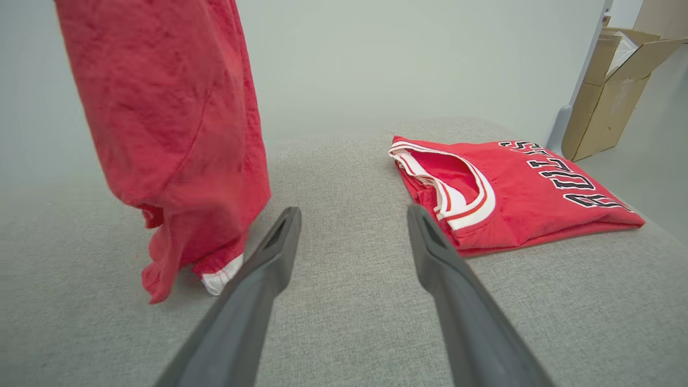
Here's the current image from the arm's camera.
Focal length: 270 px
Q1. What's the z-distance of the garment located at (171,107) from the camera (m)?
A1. 0.130 m

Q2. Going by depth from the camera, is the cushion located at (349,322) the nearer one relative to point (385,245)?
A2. Yes

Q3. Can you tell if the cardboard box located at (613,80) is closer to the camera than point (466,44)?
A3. No

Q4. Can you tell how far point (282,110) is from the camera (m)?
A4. 0.719 m

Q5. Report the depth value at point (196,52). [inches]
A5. 5.2 in

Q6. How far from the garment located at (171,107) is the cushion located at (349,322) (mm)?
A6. 177 mm

